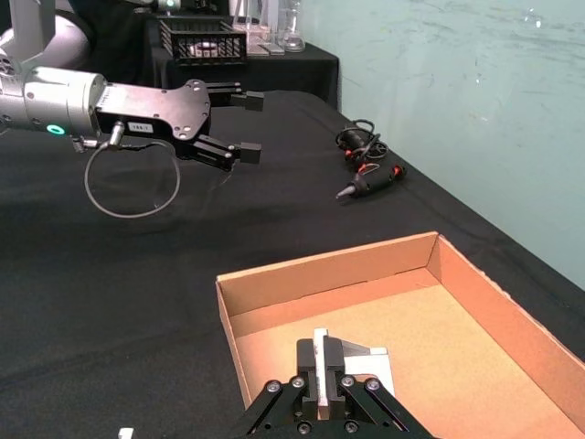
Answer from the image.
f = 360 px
**Which would the camera see as farther away: the crate located at (203, 38) or the spot at (98, 422)? Answer in a sentence.**
The crate located at (203, 38) sits farther back.

**How far into the scene is the spot at (395, 388), counting from the camera? Answer in inches. Tell me briefly.**
Approximately 10 inches.

**What depth does the camera see the spot at (63, 412) at? Answer in inches. Answer in a sentence.**
The camera is 9 inches from the spot at (63, 412).

